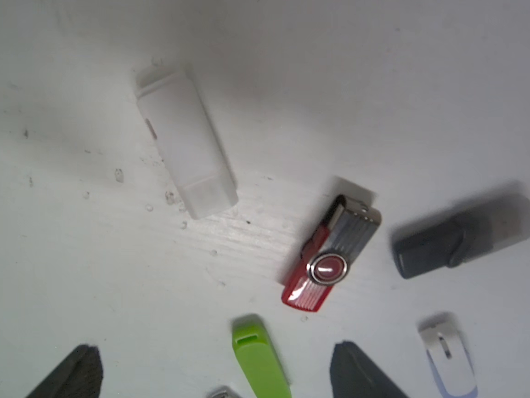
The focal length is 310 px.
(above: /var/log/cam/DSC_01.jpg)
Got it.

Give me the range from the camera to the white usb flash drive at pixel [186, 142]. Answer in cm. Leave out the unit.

11.5

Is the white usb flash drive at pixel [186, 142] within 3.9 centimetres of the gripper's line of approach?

no

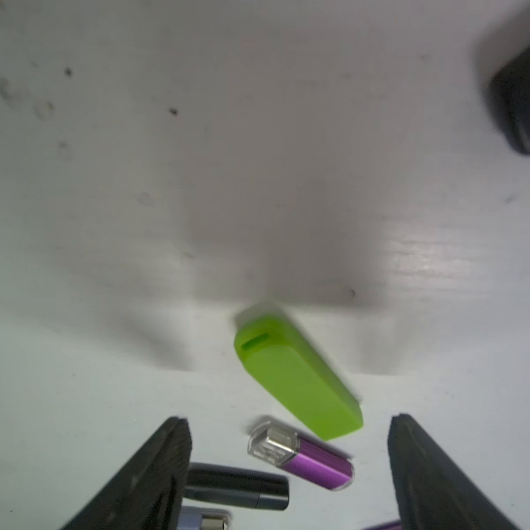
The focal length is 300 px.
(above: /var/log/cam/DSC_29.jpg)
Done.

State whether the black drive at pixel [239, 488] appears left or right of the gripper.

left

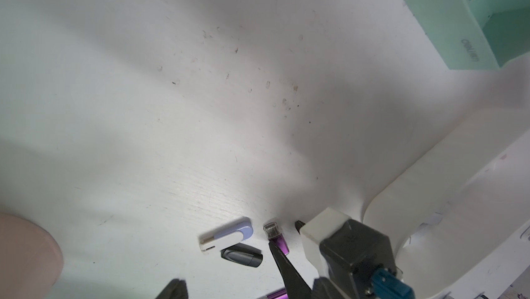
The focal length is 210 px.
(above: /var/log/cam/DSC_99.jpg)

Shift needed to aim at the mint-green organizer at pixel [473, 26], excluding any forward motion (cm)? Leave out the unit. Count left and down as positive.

(-18.5, -10.8)

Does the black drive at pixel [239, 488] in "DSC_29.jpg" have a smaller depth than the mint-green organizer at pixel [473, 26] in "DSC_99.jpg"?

yes

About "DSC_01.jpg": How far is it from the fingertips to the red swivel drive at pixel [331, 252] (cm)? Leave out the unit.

6.1

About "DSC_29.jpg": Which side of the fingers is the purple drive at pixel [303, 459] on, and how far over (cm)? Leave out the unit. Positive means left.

-0.4

